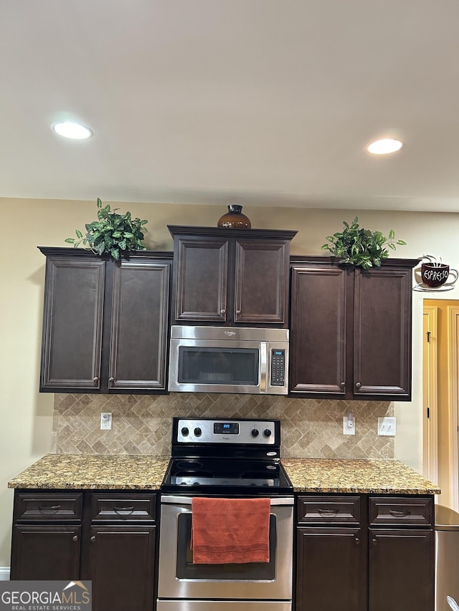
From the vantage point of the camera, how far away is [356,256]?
2.90 m

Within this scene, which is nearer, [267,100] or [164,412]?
[267,100]

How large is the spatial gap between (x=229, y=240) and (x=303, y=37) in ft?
4.95

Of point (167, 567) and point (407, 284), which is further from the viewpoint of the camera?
point (407, 284)

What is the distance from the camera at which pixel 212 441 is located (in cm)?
299

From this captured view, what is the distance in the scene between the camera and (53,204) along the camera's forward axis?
127 inches

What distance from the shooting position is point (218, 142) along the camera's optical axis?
2242mm

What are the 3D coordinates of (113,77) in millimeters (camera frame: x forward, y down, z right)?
(1703, -844, -427)

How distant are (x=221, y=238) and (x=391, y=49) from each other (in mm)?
1544

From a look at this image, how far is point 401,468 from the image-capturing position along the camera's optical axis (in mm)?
2959

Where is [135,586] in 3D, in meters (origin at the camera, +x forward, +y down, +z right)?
(2.45, 1.49, -0.50)

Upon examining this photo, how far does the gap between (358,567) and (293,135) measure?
228 cm

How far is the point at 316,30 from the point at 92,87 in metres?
0.88

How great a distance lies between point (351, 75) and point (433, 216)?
6.39 feet

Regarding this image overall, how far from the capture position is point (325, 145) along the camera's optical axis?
2238 millimetres

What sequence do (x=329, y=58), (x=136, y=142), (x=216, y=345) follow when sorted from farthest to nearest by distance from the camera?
1. (x=216, y=345)
2. (x=136, y=142)
3. (x=329, y=58)

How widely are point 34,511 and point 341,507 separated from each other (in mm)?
1665

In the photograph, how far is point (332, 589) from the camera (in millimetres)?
2486

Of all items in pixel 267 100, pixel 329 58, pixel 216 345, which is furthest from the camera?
pixel 216 345

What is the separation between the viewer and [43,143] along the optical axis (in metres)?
2.31

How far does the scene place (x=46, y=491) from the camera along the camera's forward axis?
8.15 ft

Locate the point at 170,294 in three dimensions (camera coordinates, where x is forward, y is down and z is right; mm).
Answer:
(2896, -72, -371)
